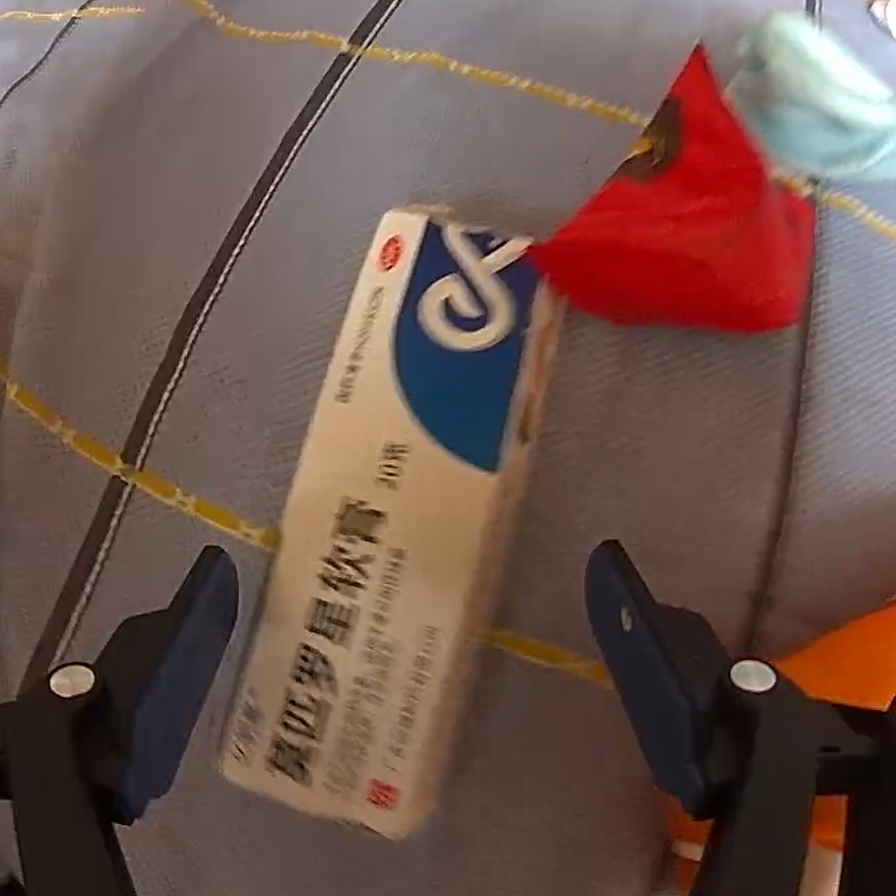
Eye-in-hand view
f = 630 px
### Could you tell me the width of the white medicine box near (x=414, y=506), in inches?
Approximately 2.0 inches.

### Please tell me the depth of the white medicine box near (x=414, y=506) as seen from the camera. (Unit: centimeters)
Approximately 13.2 centimeters.

